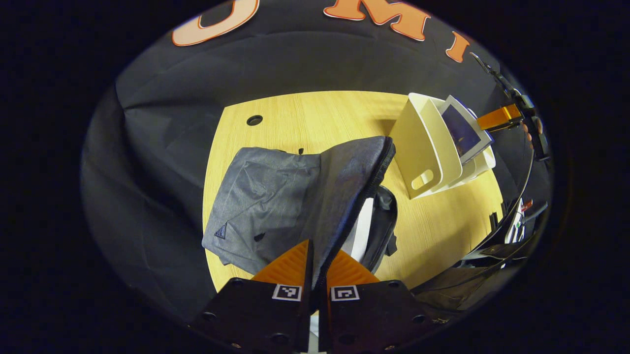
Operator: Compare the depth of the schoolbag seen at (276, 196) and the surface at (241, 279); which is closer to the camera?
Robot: The surface at (241, 279)
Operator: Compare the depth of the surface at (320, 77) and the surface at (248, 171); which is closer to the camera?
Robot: The surface at (248, 171)
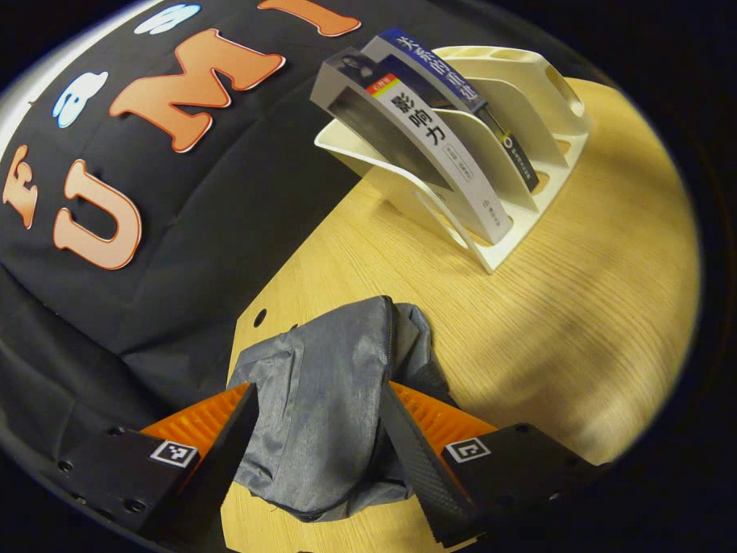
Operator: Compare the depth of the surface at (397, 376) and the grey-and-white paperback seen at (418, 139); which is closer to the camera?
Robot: The grey-and-white paperback seen at (418, 139)
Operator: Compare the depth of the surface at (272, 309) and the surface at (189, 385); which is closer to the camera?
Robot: The surface at (272, 309)
